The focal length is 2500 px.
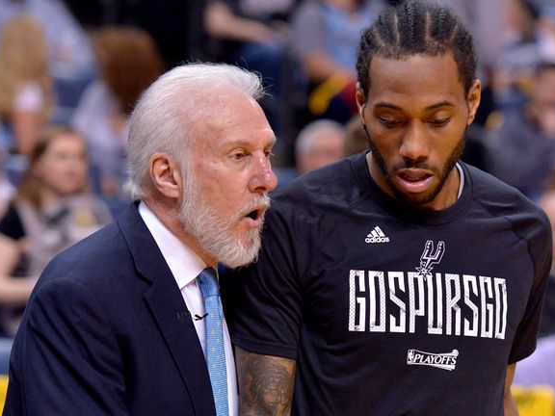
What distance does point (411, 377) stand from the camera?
5333mm

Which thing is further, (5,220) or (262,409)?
(5,220)

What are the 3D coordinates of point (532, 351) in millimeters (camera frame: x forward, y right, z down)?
(6162, 628, 355)

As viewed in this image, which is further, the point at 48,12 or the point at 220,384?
the point at 48,12

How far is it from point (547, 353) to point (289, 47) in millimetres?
6157

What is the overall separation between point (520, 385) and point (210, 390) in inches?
218

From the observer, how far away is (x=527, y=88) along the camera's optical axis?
65.7 ft

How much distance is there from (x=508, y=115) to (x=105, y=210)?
21.6 feet

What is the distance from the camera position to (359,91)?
215 inches

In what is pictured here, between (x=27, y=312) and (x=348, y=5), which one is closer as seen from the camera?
(x=27, y=312)

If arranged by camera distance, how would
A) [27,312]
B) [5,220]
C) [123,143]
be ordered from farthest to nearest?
[123,143], [5,220], [27,312]

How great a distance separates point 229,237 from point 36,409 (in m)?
0.60

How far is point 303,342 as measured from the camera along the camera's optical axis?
5437 mm

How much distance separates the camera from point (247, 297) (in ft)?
18.1

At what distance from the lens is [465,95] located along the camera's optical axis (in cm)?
538

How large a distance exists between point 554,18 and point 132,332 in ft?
62.2

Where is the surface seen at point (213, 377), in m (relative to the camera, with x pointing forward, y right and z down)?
(5.45, -0.14, 0.37)

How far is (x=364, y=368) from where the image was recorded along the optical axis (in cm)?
532

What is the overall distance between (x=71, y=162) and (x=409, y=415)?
7.05 metres

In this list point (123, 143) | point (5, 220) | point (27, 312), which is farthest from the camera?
point (123, 143)

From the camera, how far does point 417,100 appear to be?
517 cm

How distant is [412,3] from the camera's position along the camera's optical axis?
5.47m

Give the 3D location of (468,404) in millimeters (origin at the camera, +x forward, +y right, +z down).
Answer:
(5430, 415, 428)
